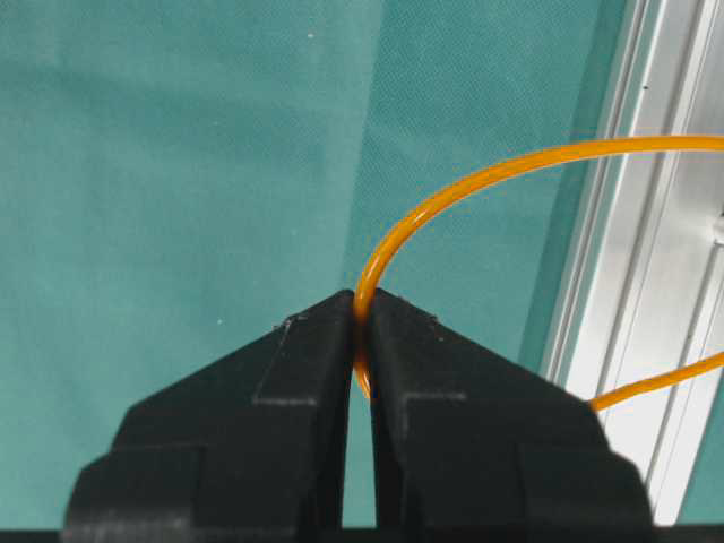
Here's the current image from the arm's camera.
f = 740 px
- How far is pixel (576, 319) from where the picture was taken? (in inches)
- 11.1in
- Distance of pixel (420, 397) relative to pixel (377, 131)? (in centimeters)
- 20.8cm
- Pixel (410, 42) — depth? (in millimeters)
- 272mm
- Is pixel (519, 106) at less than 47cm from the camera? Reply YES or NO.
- YES
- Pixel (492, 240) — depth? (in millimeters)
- 294mm
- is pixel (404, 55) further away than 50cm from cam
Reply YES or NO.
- NO
